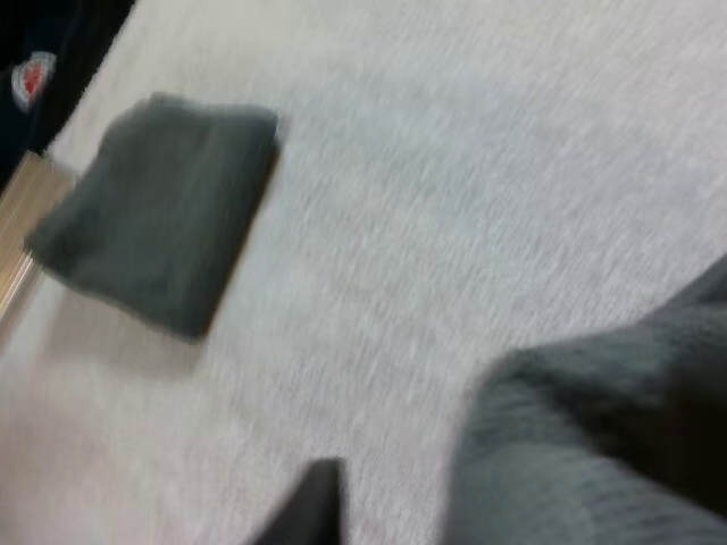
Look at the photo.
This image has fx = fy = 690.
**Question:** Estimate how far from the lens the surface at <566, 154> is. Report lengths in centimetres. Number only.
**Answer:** 34.1

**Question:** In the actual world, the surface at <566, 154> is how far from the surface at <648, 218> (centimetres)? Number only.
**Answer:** 5.2

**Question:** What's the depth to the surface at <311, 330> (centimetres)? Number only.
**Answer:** 38.8

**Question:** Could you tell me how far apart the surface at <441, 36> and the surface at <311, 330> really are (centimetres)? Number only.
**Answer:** 18.2

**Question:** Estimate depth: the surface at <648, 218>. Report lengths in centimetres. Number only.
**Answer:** 31.4

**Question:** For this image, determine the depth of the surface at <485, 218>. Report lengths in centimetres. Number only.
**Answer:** 35.3

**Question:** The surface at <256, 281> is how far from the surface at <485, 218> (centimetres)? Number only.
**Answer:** 14.6

